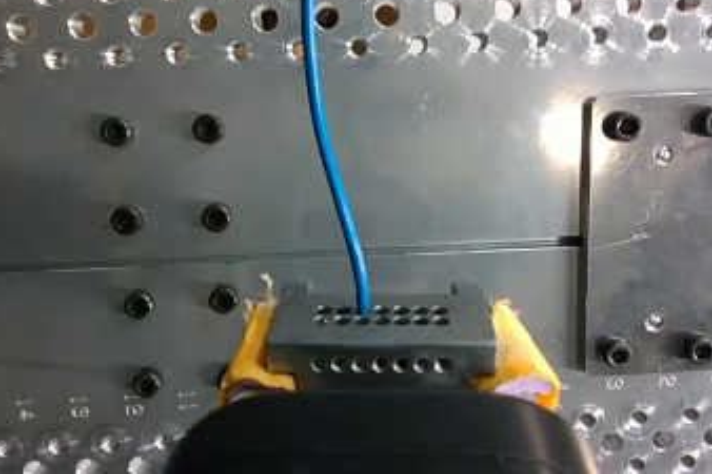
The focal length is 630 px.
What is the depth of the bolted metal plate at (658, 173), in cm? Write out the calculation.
Actual size ≈ 9.9 cm
Opposite edges: (653, 371), (661, 95)
Size in pixels = √((661 - 653)² + (371 - 95)²) = 276 px
Distance from the camera = focal length × actual size / size in pixels = 630 × 9.9 / 276 = 22.6 cm
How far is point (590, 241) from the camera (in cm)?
22.5
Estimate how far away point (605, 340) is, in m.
0.23
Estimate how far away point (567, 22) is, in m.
0.21
